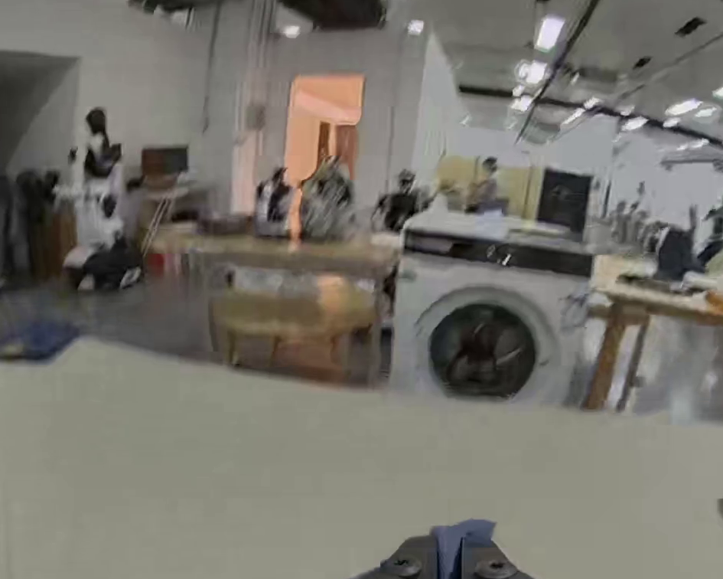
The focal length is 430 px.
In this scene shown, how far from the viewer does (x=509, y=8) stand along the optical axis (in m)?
6.614

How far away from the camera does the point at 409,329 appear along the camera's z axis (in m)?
1.369

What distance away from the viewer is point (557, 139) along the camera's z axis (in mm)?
7199

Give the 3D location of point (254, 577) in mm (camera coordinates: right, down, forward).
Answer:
(-142, 329, 432)

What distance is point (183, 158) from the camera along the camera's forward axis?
544.9 centimetres

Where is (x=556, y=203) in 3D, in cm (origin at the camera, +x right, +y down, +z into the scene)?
(340.6, -162.8, 717.1)

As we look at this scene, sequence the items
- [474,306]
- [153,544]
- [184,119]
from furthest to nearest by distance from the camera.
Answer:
[184,119] → [474,306] → [153,544]

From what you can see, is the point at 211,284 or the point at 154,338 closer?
the point at 211,284

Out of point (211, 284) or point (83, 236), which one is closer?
point (211, 284)

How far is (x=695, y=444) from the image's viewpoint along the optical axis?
654 mm

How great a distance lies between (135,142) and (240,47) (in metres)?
1.954

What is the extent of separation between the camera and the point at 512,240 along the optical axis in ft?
3.988

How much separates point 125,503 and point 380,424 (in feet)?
1.503

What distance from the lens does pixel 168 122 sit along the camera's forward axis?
5456mm

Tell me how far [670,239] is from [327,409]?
5.300ft

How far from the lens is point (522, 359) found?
52.12 inches

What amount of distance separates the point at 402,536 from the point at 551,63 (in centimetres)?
848.4

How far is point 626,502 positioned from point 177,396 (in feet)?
2.820

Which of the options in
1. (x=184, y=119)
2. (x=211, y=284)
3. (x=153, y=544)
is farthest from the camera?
(x=184, y=119)

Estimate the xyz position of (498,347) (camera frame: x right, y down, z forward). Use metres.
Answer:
(0.437, 0.182, 1.335)

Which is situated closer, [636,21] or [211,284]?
[211,284]

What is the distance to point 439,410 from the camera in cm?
82.3

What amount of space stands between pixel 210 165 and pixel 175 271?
2397mm
